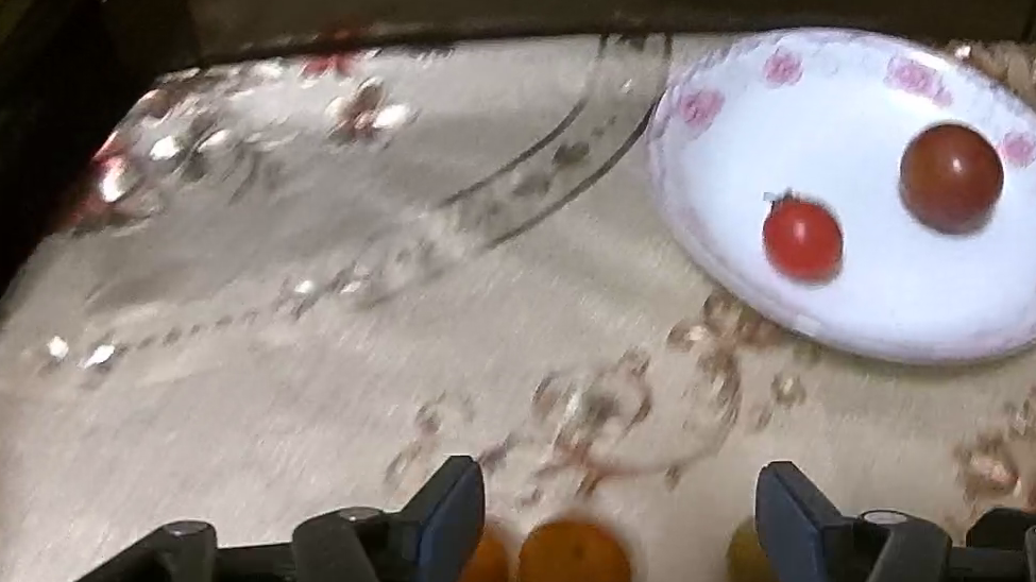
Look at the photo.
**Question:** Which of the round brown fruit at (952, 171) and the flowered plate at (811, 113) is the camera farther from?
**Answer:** flowered plate

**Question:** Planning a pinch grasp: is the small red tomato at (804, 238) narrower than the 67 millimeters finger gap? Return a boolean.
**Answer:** true

